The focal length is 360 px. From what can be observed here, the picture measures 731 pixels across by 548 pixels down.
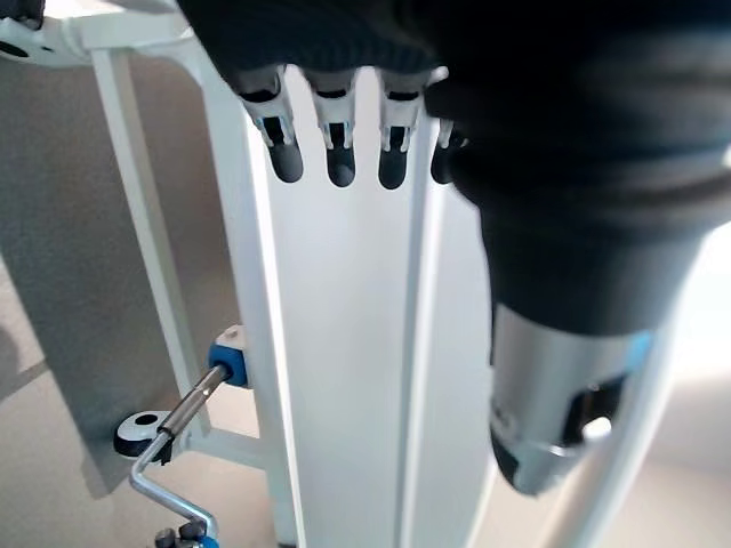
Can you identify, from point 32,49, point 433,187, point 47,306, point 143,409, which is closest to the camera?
point 433,187

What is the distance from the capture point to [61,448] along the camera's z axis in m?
0.566

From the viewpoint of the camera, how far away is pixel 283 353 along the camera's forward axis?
1.090 ft

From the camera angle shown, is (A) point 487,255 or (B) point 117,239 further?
(B) point 117,239

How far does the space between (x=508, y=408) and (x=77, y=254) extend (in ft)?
2.265

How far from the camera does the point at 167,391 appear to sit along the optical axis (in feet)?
2.494

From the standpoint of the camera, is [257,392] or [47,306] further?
[47,306]

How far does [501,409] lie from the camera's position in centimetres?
6.9

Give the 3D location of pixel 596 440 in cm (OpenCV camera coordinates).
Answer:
(4.2, 2.7, 6.6)

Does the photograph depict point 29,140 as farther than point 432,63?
Yes

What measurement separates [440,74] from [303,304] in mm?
239

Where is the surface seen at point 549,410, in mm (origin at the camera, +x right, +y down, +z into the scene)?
(31, 20, 63)

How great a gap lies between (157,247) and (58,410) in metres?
0.307

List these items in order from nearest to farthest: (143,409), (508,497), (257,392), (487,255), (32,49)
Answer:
(487,255) → (508,497) → (257,392) → (32,49) → (143,409)

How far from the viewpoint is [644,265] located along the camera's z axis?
0.150ft

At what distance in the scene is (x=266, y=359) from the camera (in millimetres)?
347

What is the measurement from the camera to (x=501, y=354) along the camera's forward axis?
0.065 m

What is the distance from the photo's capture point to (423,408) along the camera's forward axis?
0.296 meters

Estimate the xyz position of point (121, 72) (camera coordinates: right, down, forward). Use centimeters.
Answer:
(-31.9, -28.6, 46.2)

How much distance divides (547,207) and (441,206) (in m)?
0.184

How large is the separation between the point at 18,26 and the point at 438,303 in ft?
1.927

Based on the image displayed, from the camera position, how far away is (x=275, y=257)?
0.292 meters

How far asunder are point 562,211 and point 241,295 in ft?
1.039
